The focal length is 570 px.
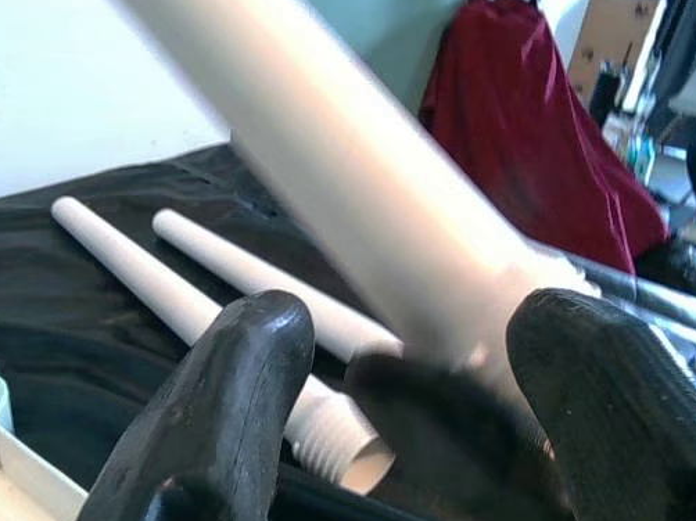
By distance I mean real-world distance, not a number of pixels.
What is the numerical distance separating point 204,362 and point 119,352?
32.7 cm

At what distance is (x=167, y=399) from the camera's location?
6.7 cm

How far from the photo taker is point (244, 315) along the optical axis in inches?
3.38

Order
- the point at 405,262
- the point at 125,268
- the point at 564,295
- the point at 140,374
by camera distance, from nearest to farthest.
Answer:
the point at 564,295
the point at 405,262
the point at 140,374
the point at 125,268

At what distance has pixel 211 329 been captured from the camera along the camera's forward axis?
0.08 meters

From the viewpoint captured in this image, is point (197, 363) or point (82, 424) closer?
point (197, 363)

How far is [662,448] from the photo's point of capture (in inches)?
2.35

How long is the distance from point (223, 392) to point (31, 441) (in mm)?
289

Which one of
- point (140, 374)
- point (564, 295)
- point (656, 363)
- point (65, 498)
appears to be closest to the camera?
point (656, 363)

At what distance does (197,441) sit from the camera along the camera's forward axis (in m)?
0.06

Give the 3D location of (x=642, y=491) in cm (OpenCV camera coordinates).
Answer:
(3.4, 2.7, 6.3)

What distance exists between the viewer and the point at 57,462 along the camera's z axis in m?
0.29

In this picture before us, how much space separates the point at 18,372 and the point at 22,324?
5.4 cm

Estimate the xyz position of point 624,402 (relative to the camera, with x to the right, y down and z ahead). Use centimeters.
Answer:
(3.4, 1.7, 6.6)

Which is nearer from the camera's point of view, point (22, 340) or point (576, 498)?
point (576, 498)

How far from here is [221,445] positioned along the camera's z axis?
61mm

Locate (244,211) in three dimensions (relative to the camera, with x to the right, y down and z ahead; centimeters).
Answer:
(-11.3, -5.3, 62.3)

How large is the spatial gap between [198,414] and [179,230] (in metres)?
0.51

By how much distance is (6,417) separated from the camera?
11.38 inches

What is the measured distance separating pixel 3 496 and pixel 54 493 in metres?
0.03

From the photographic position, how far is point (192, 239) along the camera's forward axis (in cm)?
52.9

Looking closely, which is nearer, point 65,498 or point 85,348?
point 65,498

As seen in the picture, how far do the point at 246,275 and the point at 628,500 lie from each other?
41.9 cm
